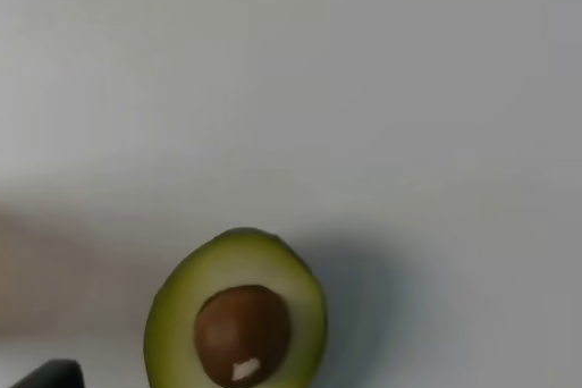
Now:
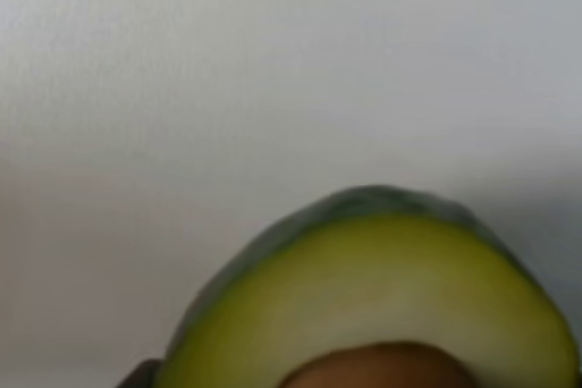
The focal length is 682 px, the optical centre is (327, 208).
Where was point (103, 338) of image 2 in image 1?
[119, 310]
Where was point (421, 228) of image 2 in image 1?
[256, 233]
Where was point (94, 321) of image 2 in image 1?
[115, 301]
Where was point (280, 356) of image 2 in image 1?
[204, 281]
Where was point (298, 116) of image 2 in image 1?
[216, 201]
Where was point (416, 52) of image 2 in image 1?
[265, 175]
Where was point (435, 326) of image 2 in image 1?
[261, 270]
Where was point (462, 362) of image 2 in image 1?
[272, 284]
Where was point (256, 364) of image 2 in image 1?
[195, 284]
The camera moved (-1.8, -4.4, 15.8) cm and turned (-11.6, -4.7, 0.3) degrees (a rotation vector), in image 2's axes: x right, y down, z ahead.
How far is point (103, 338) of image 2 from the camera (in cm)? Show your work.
In image 1: (119, 310)
Lens distortion: small
Without the rotation = (119, 310) rotated by (11.6, 4.7, -0.3) degrees = (181, 171)
Shift in y = 171 − 338 = -167 px
Pixels from centre = 171 − 208 = -37 px
Depth = (focal length × move down − pixels from centre × move ahead) / shift = (682 × (-4.4) − (-37) × 15.8) / (-167) = (-3000.8 − (-584.6)) / (-167) = -2416.2 / (-167) = 14.5 cm
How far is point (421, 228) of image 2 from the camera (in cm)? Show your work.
In image 1: (256, 233)
Lens distortion: small
Without the rotation = (256, 233) rotated by (11.6, 4.7, -0.3) degrees = (312, 94)
Shift in y = 94 − 228 = -134 px
Pixels from centre = 94 − 208 = -114 px
Depth = (focal length × move down − pixels from centre × move ahead) / shift = (682 × (-4.4) − (-114) × 15.8) / (-134) = (-3000.8 − (-1801.2)) / (-134) = -1199.6 / (-134) = 9.0 cm
